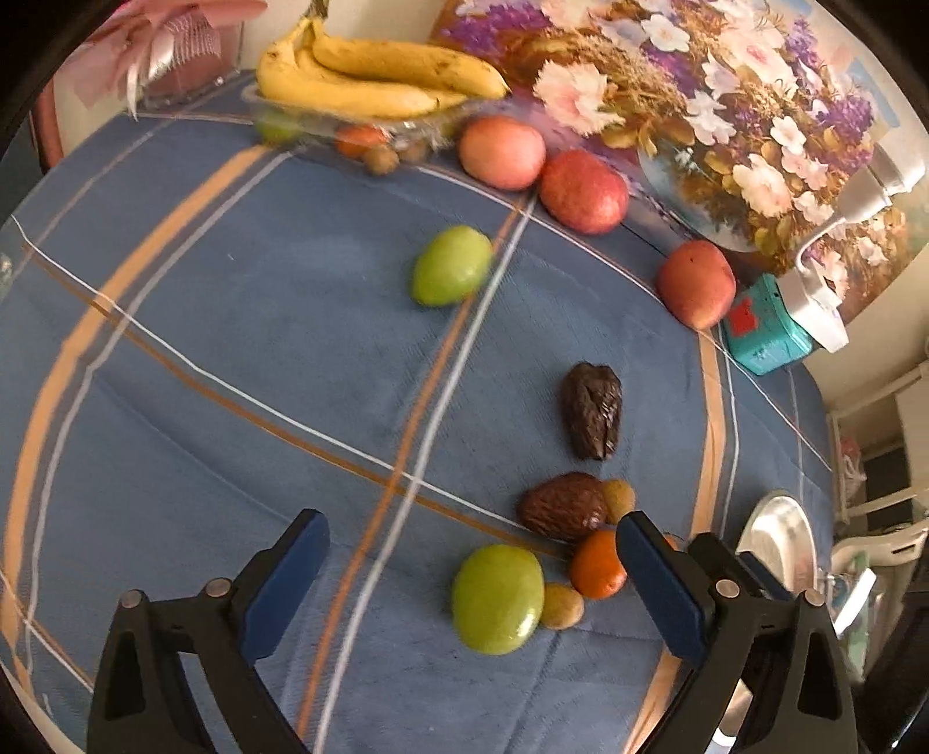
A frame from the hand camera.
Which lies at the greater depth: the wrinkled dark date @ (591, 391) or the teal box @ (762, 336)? The teal box
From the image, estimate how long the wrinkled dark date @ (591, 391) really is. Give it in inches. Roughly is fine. 2in
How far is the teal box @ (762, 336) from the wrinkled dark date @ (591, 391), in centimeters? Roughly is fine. 25cm
